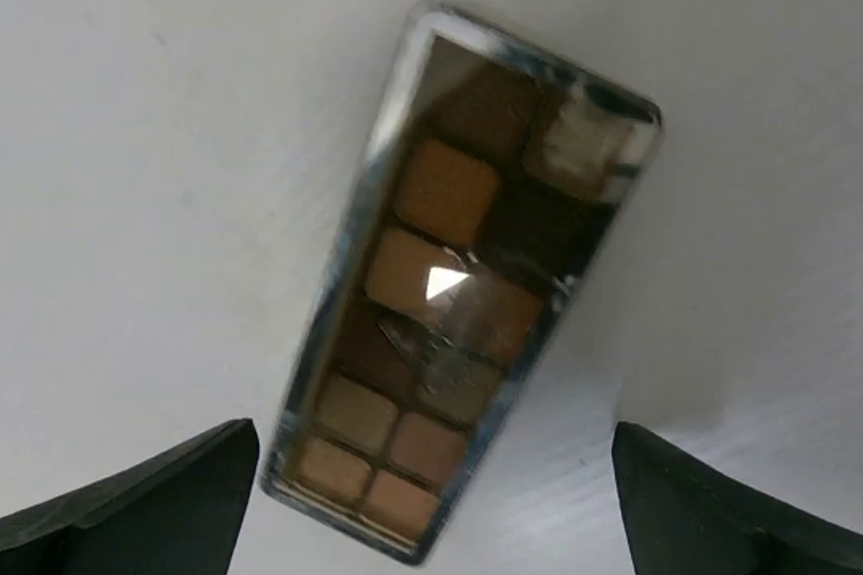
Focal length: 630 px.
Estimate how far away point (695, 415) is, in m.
0.148
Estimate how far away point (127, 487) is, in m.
0.100
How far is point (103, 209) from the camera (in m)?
0.163
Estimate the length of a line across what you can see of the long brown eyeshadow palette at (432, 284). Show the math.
Physical size ≈ 5.2 cm
Edges: (339, 238), (544, 340)
Size in pixels = √((544 - 339)² + (340 - 238)²) = 229 px
